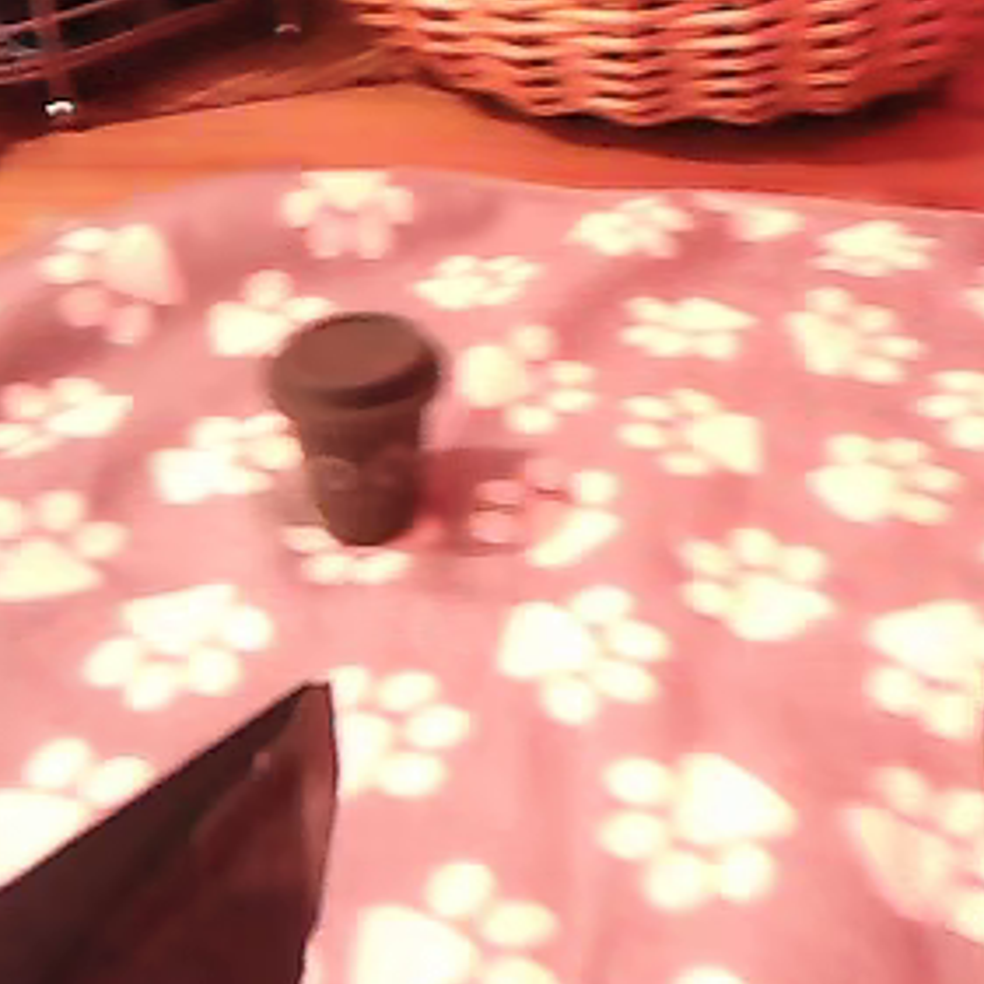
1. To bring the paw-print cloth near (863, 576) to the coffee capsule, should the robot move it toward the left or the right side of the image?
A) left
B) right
A) left
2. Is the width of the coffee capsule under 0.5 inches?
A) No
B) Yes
A) No
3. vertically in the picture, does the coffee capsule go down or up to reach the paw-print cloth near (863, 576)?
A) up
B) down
B) down
